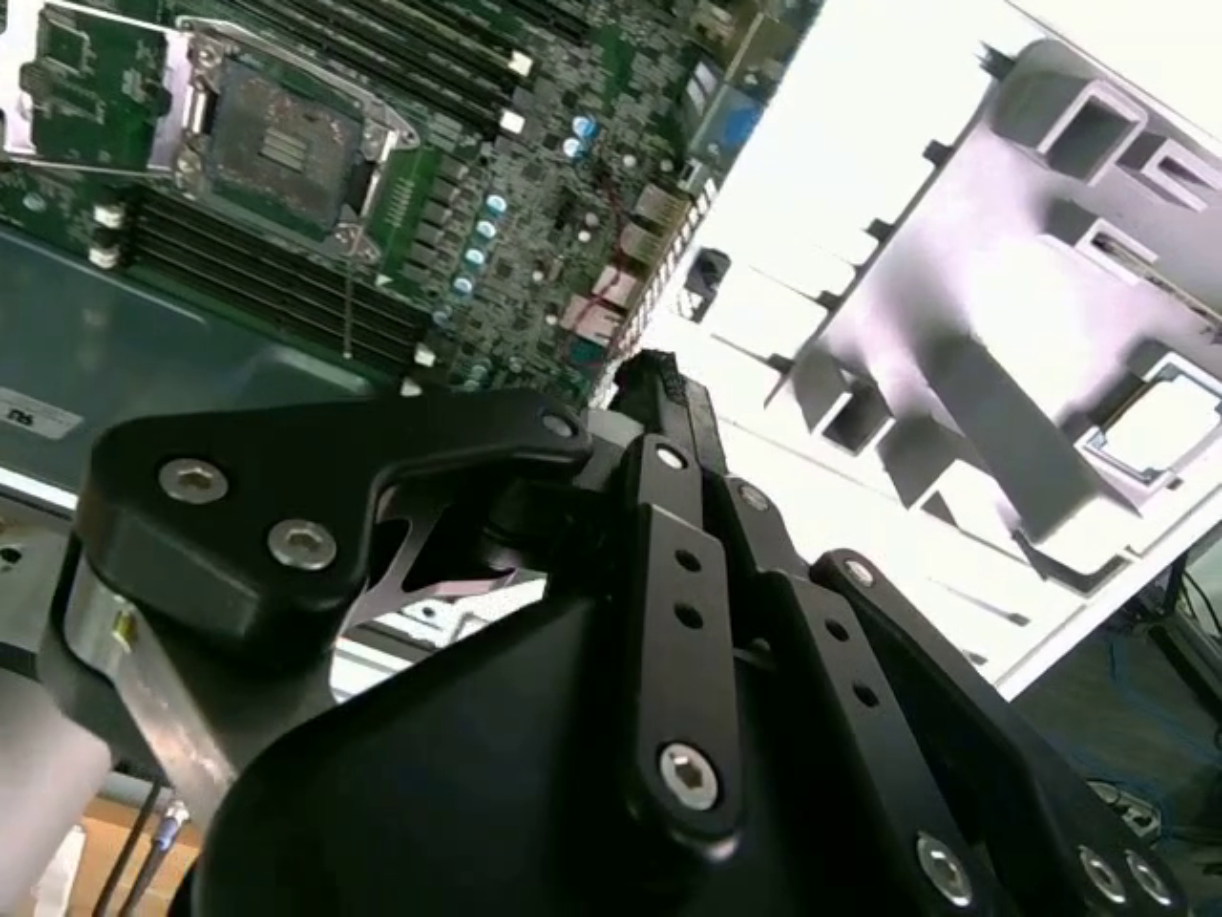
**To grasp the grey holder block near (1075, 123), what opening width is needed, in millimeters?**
49 mm.

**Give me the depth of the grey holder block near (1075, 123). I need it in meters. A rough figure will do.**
0.30 m.

